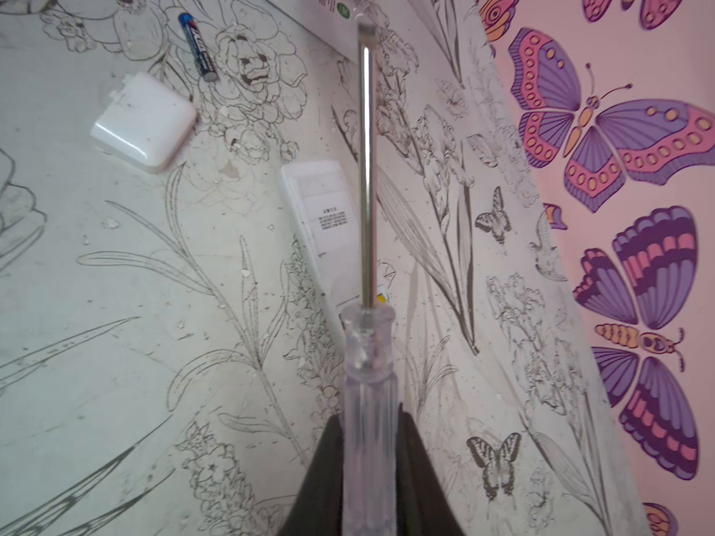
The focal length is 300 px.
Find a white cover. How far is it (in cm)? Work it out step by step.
Pixel: (142, 123)
Edge pixels: (124, 160), (166, 86)
Apparent span = √((166 - 124)² + (160 - 86)²) = 85 px
Actual span ≈ 5.2 cm
Distance = focal length · actual span / apparent span = 300 · 5.2 / 85 = 18.4 cm
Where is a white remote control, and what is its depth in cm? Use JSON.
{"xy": [321, 217], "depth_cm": 23.0}
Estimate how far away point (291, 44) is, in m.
0.271
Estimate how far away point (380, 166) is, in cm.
30.1
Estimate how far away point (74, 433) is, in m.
0.143
